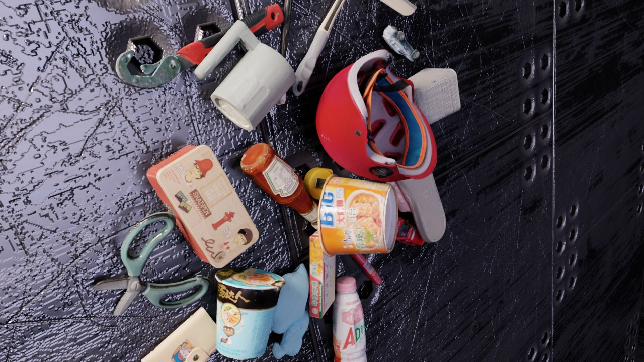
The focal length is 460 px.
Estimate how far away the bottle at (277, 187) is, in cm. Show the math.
Edge pixels: (243, 154), (317, 228)
Physical size parallel to the image plane ≈ 17.6 cm
Apparent size = √((317 − 243)² + (228 − 154)²) = 105 px
Distance = focal length × physical size ÷ apparent size = 460 × 17.6 ÷ 105 = 77.1 cm
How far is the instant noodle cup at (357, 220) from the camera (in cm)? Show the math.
Edge pixels: (317, 214), (398, 214)
Physical size parallel to the image plane ≈ 14.2 cm
Apparent size = 398 − 317 = 81 px
Distance = focal length × physical size ÷ apparent size = 460 × 14.2 ÷ 81 = 80.6 cm
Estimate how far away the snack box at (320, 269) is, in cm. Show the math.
Edge pixels: (318, 230), (318, 318)
Physical size parallel to the image plane ≈ 16.2 cm
Apparent size = 318 − 230 = 88 px
Distance = focal length × physical size ÷ apparent size = 460 × 16.2 ÷ 88 = 84.7 cm
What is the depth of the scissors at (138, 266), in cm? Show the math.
Edge pixels: (170, 213), (114, 315)
Physical size parallel to the image plane ≈ 16.8 cm
Apparent size = √((170 − 114)² + (315 − 213)²) = 116 px
Distance = focal length × physical size ÷ apparent size = 460 × 16.8 ÷ 116 = 66.6 cm
